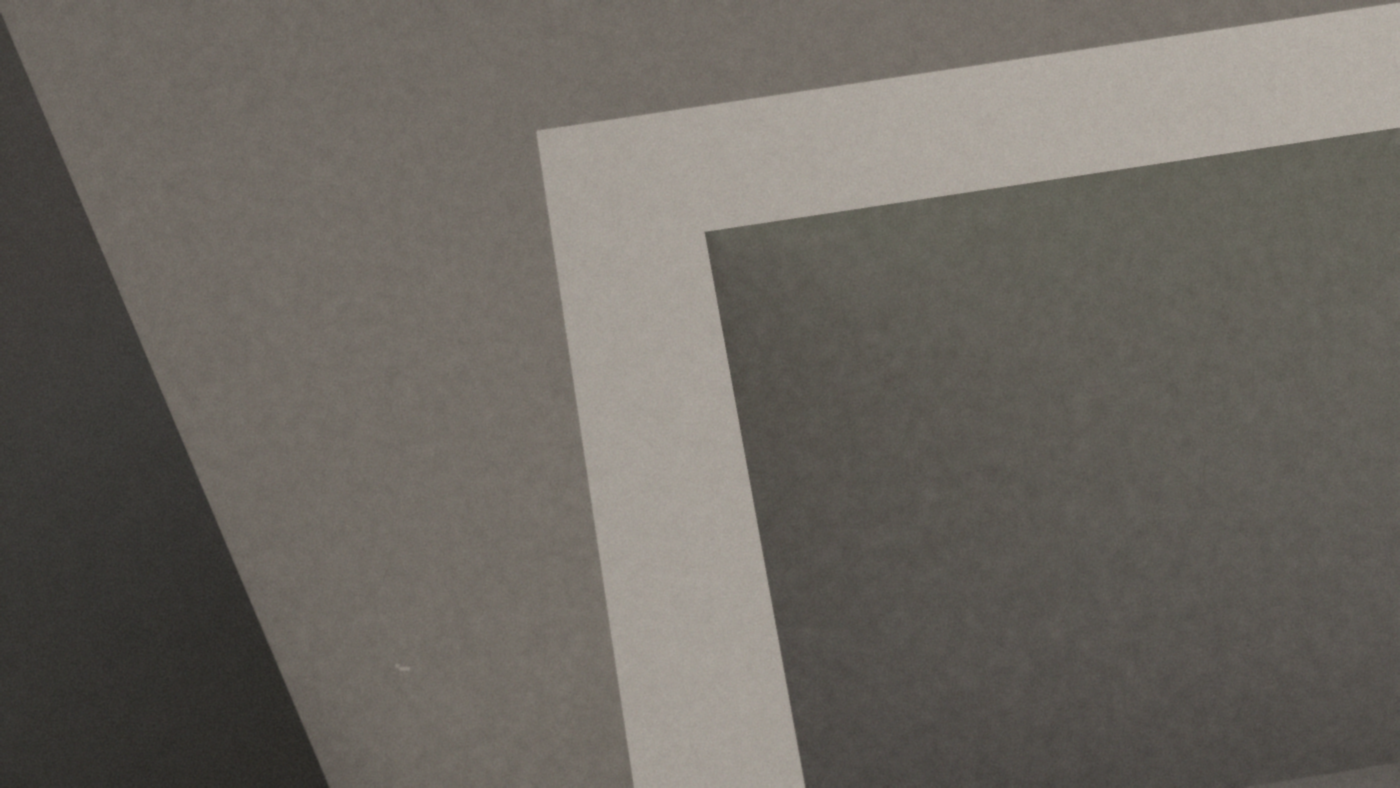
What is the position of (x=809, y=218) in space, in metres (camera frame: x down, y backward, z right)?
(-0.016, -0.255, 0.010)

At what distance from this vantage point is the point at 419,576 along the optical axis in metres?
0.428

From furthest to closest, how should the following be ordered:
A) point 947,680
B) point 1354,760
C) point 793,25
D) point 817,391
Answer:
point 793,25 → point 1354,760 → point 947,680 → point 817,391

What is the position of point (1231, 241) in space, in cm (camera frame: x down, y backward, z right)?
(-1.5, -26.9, 5.1)

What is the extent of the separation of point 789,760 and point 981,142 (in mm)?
63

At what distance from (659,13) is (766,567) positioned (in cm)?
18.3

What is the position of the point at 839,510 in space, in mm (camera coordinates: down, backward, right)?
(13, -306, 15)

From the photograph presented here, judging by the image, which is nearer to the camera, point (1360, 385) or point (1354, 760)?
point (1360, 385)

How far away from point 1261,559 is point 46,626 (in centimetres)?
14.1

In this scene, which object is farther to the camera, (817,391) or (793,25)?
(793,25)

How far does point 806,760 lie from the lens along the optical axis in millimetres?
368

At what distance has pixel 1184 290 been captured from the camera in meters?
0.276

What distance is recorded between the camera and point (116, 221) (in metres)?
0.461

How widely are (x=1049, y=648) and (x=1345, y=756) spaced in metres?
0.072

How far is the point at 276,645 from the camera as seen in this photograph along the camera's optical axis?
42.3 centimetres

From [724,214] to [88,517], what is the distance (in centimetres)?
8.1

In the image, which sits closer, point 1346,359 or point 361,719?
point 1346,359

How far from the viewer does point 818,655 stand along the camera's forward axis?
33.9cm

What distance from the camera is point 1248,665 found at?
0.363 m

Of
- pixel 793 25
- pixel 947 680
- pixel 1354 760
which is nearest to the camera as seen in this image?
pixel 947 680

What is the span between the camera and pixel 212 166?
466mm

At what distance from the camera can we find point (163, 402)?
0.941 ft

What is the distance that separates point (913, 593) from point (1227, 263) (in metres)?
0.071
